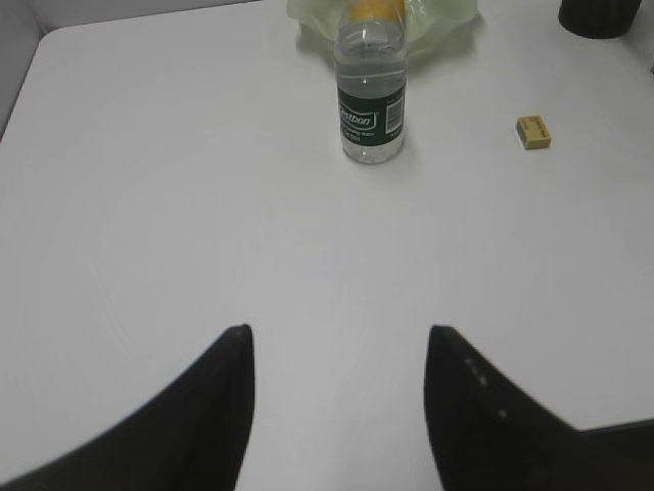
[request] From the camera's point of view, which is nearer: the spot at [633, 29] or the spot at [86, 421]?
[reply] The spot at [86, 421]
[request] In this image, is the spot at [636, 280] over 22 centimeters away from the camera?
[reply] Yes
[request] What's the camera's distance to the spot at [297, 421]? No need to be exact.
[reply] 33 centimeters
